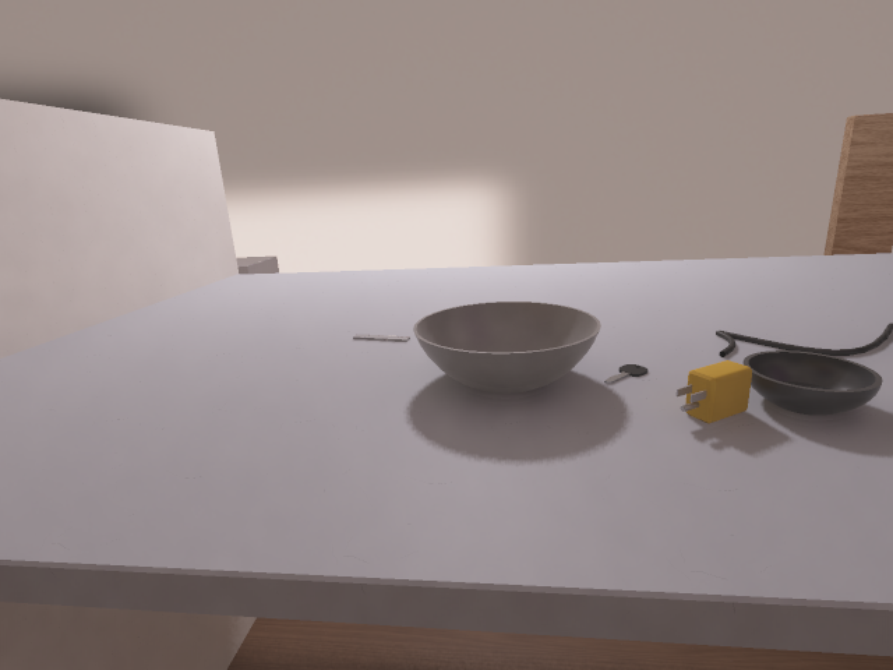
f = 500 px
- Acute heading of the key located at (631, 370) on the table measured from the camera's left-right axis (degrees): 36
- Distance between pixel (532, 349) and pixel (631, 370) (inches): 4.0
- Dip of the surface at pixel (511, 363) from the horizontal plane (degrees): 66
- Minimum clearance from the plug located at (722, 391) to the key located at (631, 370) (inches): 2.9
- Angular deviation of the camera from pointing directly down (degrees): 73
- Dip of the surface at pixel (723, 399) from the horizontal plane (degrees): 90
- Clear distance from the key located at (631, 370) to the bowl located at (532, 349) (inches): 1.2
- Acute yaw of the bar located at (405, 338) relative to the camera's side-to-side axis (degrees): 18
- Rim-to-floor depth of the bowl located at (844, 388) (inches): 0.9
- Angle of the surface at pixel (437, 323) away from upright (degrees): 24
